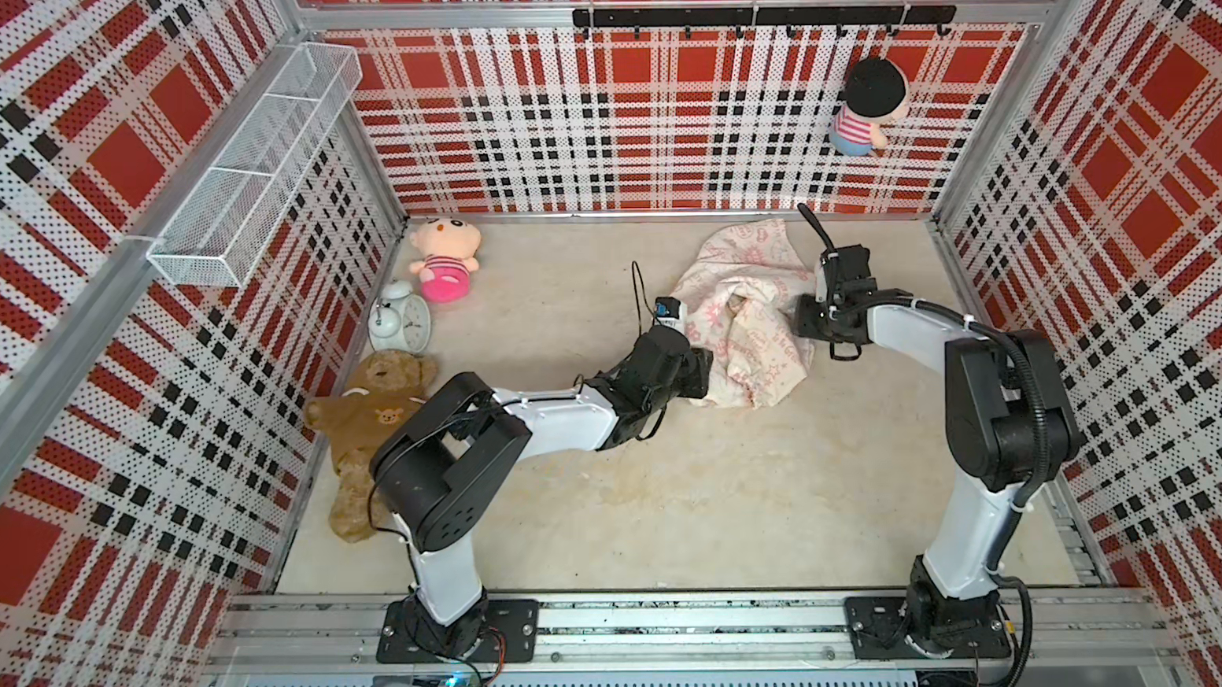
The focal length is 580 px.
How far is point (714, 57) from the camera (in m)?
1.004
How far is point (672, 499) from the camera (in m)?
0.859
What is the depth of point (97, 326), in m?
0.560
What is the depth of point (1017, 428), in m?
0.516
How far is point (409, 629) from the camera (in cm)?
74.9
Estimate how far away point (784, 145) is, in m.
1.165
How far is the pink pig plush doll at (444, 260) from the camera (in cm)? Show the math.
True size: about 16.7 cm
Opposite edges: (441, 303), (447, 217)
Size in pixels = sqrt((447 - 441)^2 + (303 - 217)^2) = 86 px
Distance from the camera = focal length * true size / size in pixels = 580 * 16.7 / 86 = 112.6 cm
